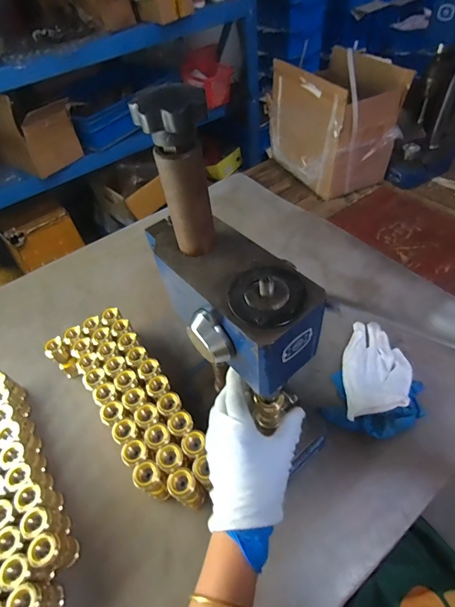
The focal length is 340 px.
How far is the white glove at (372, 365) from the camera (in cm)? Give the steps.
Edges: (375, 322), (375, 414)
Actual size ≈ 14.3 cm
Size in the image = 414 − 322 = 92 px
Distance = focal length × actual size / size in the image = 340 × 14.3 / 92 = 52.8 cm
